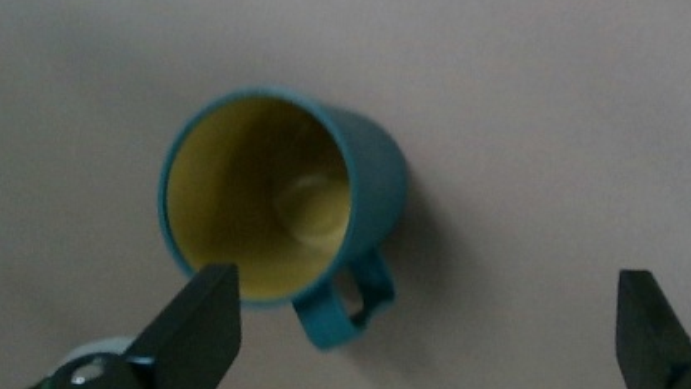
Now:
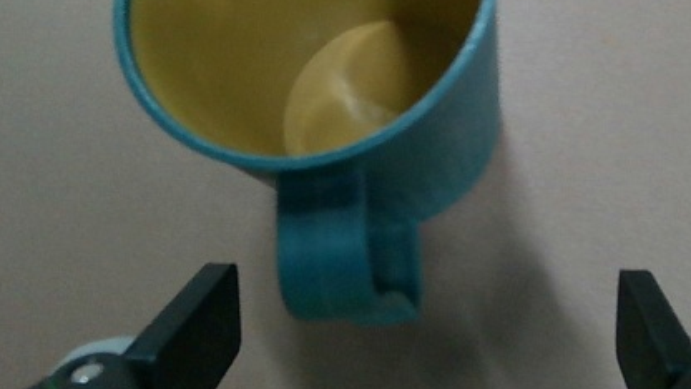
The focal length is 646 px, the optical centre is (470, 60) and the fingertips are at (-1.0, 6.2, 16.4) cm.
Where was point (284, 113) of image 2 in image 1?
[273, 204]
